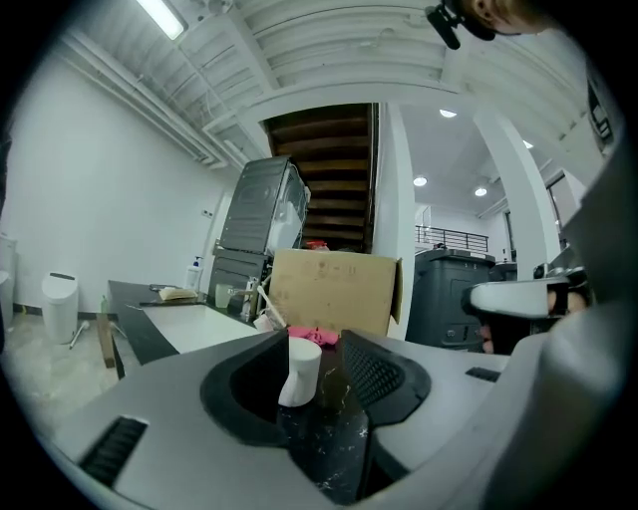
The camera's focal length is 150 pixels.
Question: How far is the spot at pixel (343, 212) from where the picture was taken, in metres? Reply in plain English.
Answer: It's roughly 2.21m from the lens.

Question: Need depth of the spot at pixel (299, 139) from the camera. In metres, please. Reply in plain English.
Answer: Looks like 1.58m.

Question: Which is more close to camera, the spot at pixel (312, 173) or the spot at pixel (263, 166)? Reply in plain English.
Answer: The spot at pixel (263, 166), it seems.

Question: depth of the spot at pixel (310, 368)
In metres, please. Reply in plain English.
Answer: Maybe 0.18m.

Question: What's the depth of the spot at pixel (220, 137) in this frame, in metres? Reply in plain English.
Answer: Roughly 1.52m from the viewpoint.

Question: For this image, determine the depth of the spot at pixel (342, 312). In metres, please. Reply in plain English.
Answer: It's about 0.56m away.

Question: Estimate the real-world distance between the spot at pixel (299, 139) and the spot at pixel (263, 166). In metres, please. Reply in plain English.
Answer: Straight line: 0.86m.

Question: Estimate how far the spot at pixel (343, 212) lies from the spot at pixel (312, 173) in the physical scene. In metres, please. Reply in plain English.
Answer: roughly 0.73m

